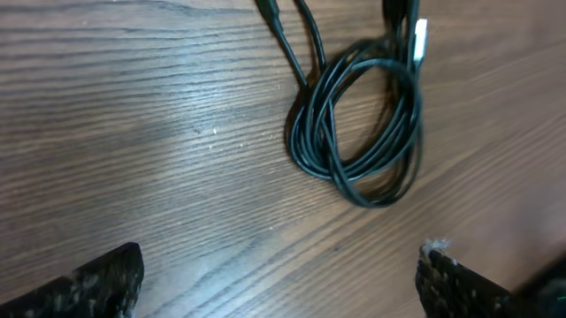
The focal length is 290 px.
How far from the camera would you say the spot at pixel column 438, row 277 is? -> 0.083 m
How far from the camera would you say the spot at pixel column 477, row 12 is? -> 0.274 m
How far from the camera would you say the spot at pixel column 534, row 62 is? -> 0.324 m
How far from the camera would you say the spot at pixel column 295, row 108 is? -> 0.205 m
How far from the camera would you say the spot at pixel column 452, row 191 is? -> 0.290 m
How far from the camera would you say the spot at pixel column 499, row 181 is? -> 0.323 m
